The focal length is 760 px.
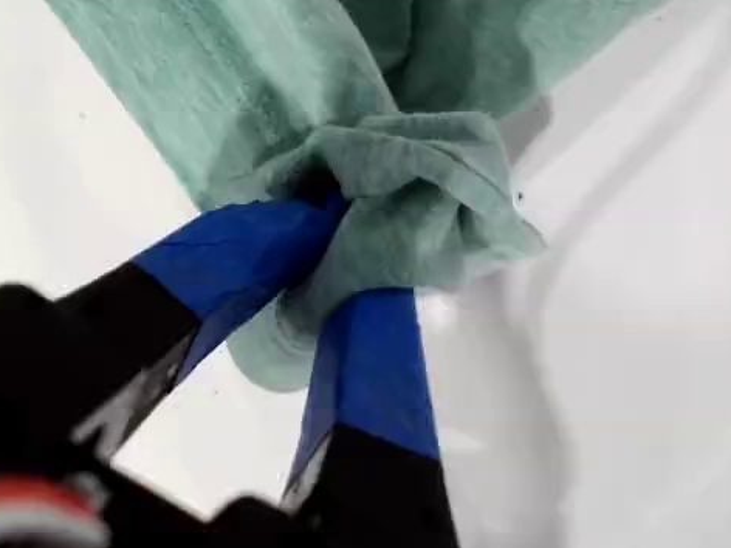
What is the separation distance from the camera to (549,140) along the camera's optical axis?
0.241m

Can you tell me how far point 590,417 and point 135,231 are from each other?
0.624 feet

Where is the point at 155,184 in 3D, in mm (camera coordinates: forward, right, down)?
(298, -83, -35)

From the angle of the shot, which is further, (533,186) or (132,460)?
(132,460)

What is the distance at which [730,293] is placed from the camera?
0.788ft

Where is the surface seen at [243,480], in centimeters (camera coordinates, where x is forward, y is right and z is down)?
(32.8, -5.2, 8.9)

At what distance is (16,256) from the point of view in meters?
0.343

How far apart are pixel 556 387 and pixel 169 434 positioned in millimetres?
169

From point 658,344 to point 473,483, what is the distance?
8.8cm

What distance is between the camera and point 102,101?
0.295m

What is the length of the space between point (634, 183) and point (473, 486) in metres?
0.129

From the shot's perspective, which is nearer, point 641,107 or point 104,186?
point 641,107

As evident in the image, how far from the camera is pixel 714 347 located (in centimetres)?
24.7

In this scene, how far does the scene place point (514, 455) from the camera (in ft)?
0.925

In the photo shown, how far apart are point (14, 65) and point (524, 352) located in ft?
0.763

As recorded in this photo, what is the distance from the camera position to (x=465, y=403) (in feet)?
0.923

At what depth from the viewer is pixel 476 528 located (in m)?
0.297

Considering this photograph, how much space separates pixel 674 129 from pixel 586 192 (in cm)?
3.1

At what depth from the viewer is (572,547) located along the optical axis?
0.941ft

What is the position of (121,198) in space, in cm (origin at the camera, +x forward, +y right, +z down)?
(30.7, -9.9, -3.1)
